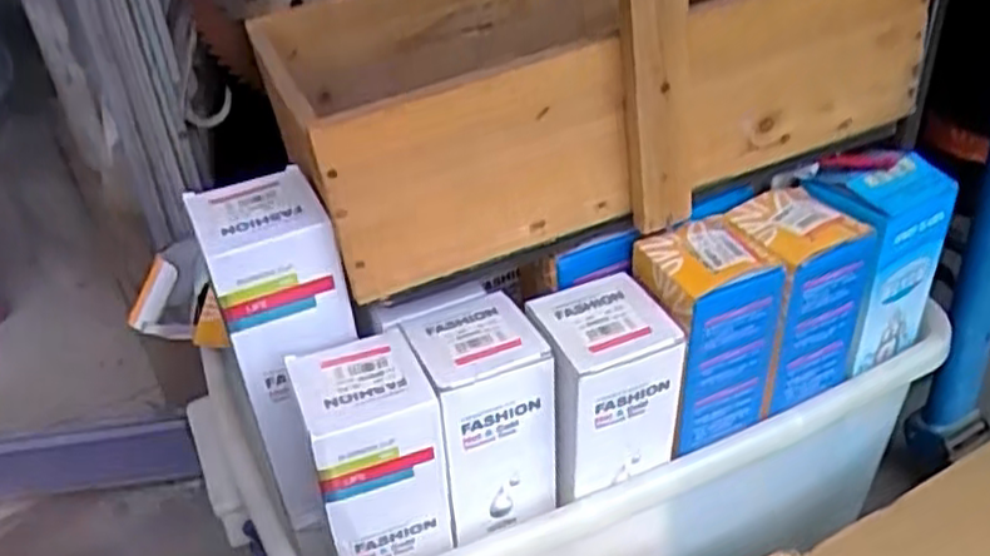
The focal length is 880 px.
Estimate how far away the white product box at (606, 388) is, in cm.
59.9
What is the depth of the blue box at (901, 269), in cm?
68.1
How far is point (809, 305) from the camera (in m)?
0.608
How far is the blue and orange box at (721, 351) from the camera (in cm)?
62.1
